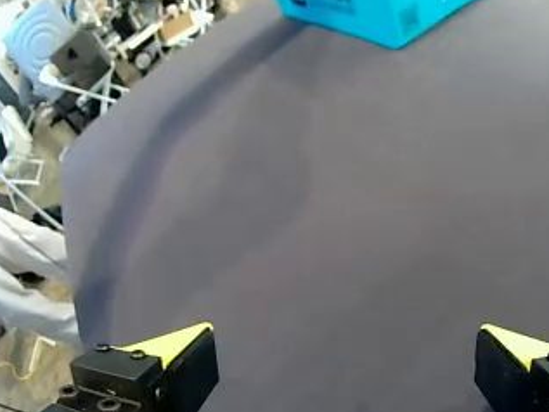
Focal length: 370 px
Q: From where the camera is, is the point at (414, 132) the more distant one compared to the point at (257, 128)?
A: no
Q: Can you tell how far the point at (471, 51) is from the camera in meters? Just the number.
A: 0.438
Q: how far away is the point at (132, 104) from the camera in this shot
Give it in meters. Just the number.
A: 0.828
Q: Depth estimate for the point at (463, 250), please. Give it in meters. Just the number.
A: 0.297
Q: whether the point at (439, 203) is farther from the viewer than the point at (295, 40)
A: no
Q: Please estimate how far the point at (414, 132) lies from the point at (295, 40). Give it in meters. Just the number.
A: 0.370
